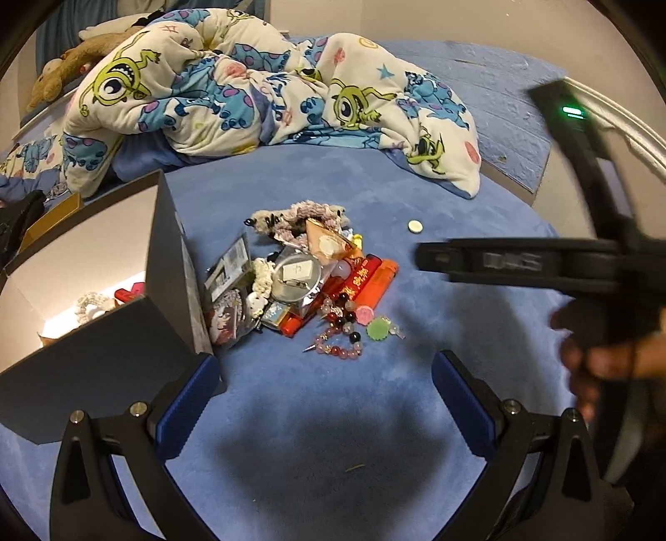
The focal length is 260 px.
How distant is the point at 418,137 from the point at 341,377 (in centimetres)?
49.2

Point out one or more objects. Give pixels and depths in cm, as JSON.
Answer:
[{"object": "blue bed", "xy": [333, 416], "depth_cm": 17.2}, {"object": "box", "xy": [167, 266], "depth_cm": 15.2}]

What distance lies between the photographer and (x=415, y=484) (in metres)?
0.130

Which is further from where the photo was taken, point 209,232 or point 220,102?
point 220,102

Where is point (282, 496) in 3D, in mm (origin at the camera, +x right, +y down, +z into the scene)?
(-30, 150, 128)

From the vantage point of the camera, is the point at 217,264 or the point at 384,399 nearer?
the point at 384,399

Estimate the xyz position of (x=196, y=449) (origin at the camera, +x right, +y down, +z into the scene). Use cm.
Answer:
(-10.0, 13.1, 14.7)

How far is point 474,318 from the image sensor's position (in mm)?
226

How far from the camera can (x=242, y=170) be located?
0.494m

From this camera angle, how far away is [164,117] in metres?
0.419

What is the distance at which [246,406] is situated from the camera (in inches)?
6.95

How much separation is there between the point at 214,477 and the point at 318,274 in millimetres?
192

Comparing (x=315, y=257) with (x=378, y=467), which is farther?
(x=315, y=257)

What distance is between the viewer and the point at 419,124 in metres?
0.458

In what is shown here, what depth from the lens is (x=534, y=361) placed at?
185mm

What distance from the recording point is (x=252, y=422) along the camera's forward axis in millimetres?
168

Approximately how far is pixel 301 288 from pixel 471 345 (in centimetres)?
16.7

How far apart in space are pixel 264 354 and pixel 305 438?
80 millimetres
